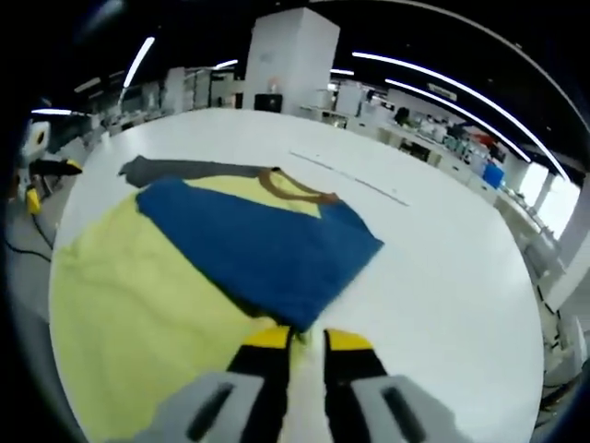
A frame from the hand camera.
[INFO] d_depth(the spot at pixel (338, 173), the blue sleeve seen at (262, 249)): 19.6 cm
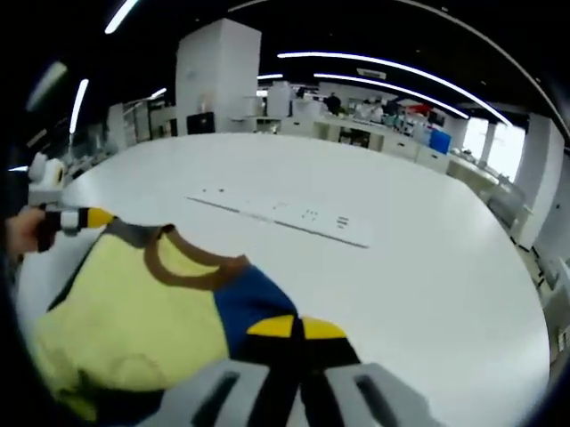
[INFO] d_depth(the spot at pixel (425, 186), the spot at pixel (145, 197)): 11.5 cm
